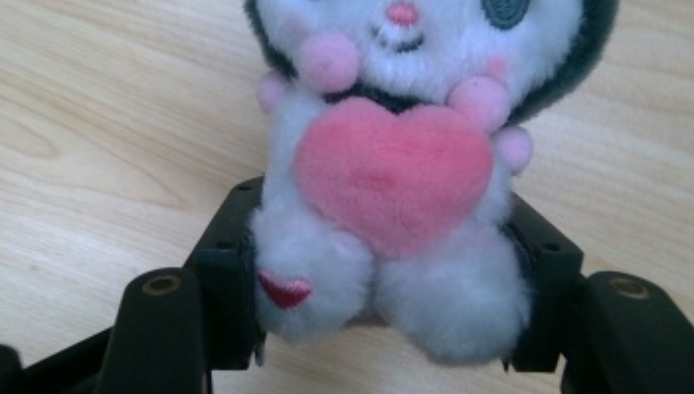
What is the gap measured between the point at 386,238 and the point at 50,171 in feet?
0.47

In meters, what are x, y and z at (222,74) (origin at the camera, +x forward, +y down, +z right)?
(0.155, -0.045, -0.045)

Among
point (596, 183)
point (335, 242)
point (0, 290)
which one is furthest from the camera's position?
point (596, 183)

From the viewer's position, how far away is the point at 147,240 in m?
0.15

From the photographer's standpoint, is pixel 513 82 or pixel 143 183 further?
pixel 143 183

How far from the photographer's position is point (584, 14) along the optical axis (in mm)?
61

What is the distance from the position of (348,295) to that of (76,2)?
0.16 meters

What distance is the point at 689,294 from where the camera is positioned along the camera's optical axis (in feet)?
0.55

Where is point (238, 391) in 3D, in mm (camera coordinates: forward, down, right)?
(149, 68, -38)

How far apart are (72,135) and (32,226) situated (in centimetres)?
3.5

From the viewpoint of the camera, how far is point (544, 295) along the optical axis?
0.241 feet

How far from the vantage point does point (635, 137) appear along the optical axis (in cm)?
16.8

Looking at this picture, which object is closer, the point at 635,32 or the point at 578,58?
the point at 578,58

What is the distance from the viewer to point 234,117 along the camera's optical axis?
15.4cm

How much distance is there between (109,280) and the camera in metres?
0.15

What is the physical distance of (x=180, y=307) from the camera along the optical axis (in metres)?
0.06

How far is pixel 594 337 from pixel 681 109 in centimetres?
15.2
